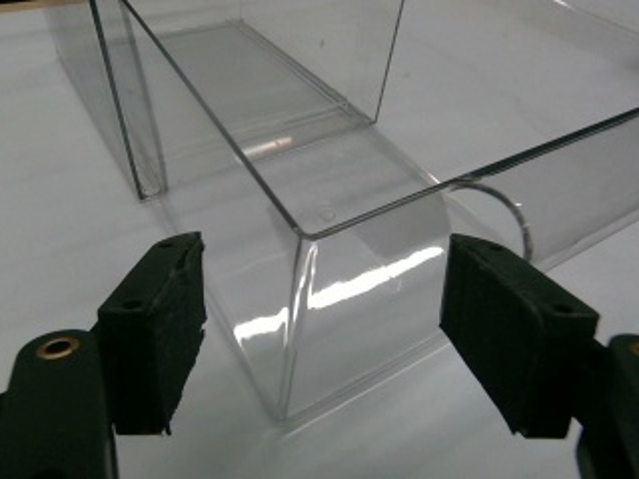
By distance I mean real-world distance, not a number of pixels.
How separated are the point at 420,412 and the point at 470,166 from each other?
0.513 feet

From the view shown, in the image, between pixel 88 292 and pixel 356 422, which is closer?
pixel 356 422

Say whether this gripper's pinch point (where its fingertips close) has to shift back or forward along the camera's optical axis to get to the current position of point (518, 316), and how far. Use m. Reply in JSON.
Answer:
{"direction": "back", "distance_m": 0.038}

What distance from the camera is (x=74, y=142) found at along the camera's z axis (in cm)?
24.0

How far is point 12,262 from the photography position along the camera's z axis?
0.180 m

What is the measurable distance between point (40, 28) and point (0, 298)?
0.280m

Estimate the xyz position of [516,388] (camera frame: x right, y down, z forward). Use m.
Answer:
(0.033, 0.025, 0.076)

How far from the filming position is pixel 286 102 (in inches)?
11.44

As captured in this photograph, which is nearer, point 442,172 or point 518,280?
point 518,280

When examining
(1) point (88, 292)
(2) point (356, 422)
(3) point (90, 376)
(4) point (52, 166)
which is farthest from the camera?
(4) point (52, 166)

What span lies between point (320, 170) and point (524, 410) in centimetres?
18.6

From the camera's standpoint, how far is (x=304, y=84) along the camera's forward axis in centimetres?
30.9

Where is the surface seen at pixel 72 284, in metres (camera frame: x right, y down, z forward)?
(-0.105, 0.019, 0.176)

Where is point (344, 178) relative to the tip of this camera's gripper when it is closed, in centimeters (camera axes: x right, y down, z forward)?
(1.4, -4.1, 12.9)

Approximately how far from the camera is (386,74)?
0.260 metres

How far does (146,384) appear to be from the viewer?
69mm

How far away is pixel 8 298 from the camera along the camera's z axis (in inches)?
6.60

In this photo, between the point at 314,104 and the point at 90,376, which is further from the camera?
the point at 314,104

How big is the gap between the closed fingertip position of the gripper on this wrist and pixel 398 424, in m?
0.074

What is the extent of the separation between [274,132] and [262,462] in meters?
0.188

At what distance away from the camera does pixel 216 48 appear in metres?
0.336

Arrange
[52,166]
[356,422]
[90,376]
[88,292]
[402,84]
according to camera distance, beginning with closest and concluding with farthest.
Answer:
[90,376]
[356,422]
[88,292]
[52,166]
[402,84]

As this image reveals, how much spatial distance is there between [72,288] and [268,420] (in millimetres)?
99

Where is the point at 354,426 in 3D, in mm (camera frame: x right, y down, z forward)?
(12, 64, 150)

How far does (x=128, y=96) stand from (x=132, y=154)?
28 millimetres

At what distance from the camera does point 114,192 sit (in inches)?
8.51

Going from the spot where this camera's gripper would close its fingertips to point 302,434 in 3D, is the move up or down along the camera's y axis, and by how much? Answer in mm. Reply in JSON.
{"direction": "down", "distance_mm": 58}
